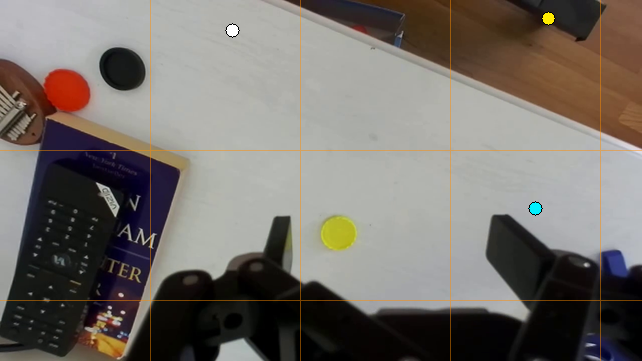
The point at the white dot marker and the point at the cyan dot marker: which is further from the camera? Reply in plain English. I think the point at the cyan dot marker.
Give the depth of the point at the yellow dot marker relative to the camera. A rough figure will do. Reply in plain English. The point at the yellow dot marker sits about 75 cm away.
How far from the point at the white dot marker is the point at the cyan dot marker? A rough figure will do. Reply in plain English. Just about 30 cm.
